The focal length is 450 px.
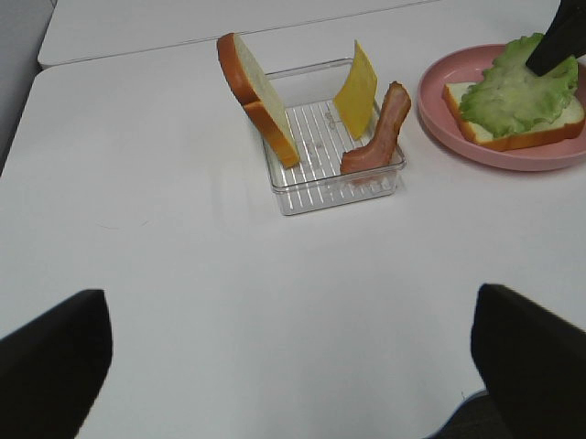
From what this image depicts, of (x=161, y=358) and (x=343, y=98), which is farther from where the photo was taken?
(x=343, y=98)

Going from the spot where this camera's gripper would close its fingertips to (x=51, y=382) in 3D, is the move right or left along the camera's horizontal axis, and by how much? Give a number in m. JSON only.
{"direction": "left", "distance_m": 0.049}

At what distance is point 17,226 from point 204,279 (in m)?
0.222

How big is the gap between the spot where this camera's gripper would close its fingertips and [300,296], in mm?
287

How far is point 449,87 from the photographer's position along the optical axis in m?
0.542

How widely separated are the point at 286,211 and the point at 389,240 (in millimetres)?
108

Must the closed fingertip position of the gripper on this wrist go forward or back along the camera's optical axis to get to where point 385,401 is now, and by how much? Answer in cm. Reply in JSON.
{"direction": "forward", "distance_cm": 22.0}

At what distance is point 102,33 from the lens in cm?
73.5

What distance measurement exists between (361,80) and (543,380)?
447 mm

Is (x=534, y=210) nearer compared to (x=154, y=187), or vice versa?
(x=534, y=210)

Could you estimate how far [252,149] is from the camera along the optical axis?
1.743 feet

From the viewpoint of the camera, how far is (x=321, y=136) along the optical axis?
536 millimetres

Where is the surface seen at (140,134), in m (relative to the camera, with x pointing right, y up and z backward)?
(-0.188, 0.080, -0.564)

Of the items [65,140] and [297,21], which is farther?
[297,21]

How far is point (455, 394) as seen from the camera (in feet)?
1.116

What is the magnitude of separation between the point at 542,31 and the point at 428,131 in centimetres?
27.0

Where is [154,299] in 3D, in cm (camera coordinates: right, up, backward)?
(-12.4, -9.1, -41.2)

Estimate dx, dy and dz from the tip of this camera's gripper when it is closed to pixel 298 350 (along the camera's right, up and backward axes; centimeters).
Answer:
(0.6, -9.2, -25.0)

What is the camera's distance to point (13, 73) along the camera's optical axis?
0.644m

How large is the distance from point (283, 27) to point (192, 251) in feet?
1.377

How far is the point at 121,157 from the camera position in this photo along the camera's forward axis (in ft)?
1.770

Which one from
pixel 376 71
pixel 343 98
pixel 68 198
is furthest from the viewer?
pixel 376 71

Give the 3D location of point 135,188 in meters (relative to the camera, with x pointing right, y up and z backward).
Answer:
(-0.173, 0.012, -0.504)

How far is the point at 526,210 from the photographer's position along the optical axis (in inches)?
17.46

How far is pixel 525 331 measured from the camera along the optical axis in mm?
98

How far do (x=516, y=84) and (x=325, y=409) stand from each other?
376 millimetres

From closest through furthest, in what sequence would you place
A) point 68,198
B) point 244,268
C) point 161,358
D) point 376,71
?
point 161,358, point 244,268, point 68,198, point 376,71
